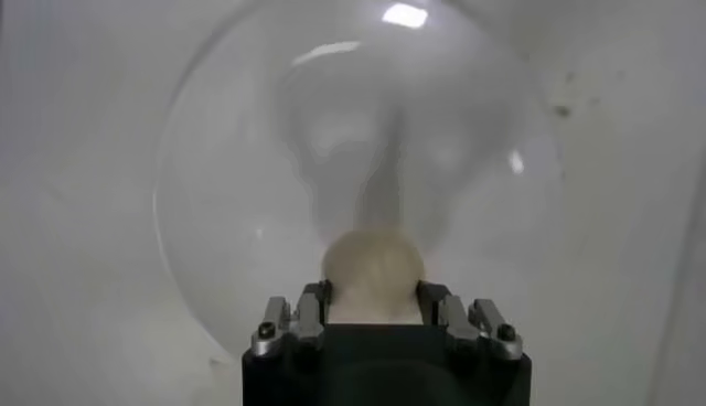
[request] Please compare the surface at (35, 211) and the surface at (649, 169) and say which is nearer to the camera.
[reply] surface at (35, 211)
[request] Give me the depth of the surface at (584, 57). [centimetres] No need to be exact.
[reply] 29
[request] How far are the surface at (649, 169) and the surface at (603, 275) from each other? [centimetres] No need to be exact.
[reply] 10
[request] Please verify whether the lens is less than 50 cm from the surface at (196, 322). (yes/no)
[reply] Yes
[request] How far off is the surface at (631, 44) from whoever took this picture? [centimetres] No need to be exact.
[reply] 29
